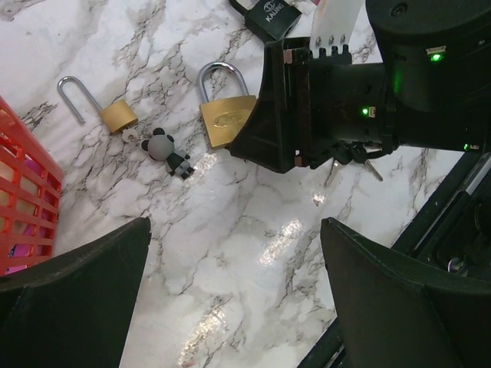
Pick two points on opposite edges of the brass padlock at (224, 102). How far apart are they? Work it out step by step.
Actual size: about 5.9 cm
Edges: (200, 109), (250, 95)
Size in pixels = sqrt((250 - 200)^2 + (109 - 95)^2) = 52 px
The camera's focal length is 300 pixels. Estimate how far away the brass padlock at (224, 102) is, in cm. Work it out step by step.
Distance = focal length * actual size / size in pixels = 300 * 5.9 / 52 = 34.0 cm
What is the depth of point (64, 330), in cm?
8.0
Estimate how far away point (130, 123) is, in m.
0.32
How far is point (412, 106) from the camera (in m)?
0.16
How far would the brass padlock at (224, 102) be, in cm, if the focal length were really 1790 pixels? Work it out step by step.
Distance = focal length * actual size / size in pixels = 1790 * 5.9 / 52 = 203.1 cm
